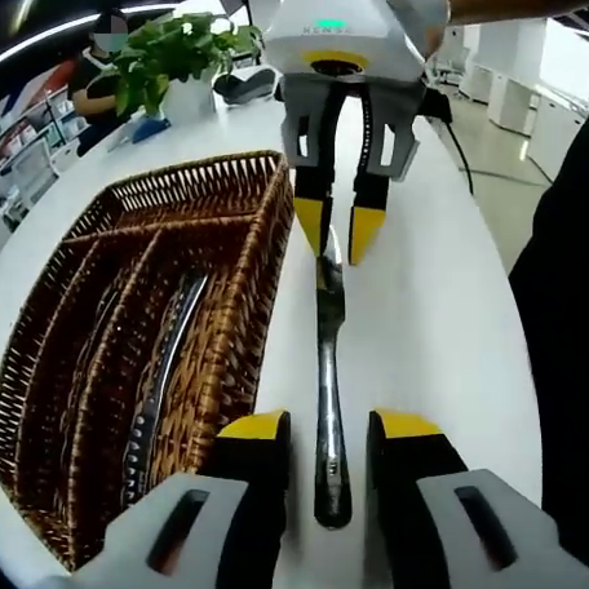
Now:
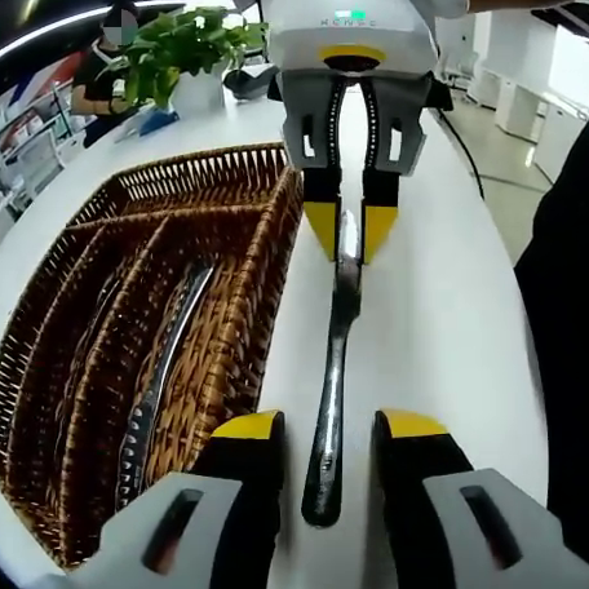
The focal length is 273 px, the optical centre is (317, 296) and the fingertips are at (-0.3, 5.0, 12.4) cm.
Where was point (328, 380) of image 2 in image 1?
[322, 385]
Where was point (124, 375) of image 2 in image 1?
[125, 384]
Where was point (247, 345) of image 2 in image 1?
[241, 353]
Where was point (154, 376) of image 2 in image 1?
[154, 385]
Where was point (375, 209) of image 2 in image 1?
[364, 211]
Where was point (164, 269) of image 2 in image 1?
[159, 280]
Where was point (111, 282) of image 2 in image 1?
[109, 293]
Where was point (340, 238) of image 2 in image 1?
[329, 243]
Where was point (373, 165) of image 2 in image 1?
[365, 169]
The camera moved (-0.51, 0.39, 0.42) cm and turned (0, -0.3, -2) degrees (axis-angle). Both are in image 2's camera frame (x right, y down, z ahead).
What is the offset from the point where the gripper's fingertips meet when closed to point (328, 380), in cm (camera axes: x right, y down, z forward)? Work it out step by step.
In image 1: (322, 385)
Lens distortion: small
Corrected for the turn = (322, 385) rotated by (0, 0.3, 2) degrees = (320, 385)
Parallax in x = 320 - 328 = -8 px, too small to triangulate
Depth ≈ 14.8 cm
Right of the camera = (x - centre x) · depth / focal length = (328 - 317) · 14.8 / 273 = 0.6 cm
Down from the camera = (y - centre y) · depth / focal length = (380 - 296) · 14.8 / 273 = 4.6 cm
Offset = (right, down, depth) - fingertips = (0.6, 4.6, 14.8) - (-0.3, 5.0, 12.4) = (0.9, -0.4, 2.4) cm
Between the fingers? no
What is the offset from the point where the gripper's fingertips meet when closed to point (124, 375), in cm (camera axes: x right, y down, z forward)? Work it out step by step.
In image 1: (125, 384)
Lens distortion: too large to triangulate
Depth ≈ 13.4 cm
Right of the camera ≈ -12.1 cm
Down from the camera ≈ 4.9 cm
Offset = (right, down, depth) - fingertips = (-12.1, 4.9, 13.4) - (-0.3, 5.0, 12.4) = (-11.8, -0.1, 1.0) cm
Between the fingers? no
